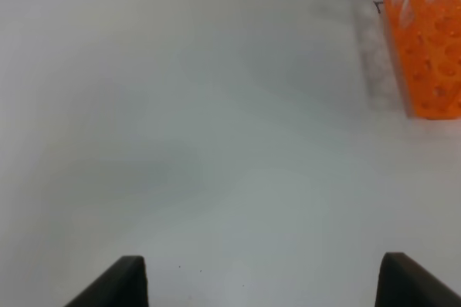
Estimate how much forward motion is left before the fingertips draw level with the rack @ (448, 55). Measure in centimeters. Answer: 32.8 centimeters.
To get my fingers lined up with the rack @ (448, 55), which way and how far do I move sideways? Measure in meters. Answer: Should be 0.175 meters to the right.
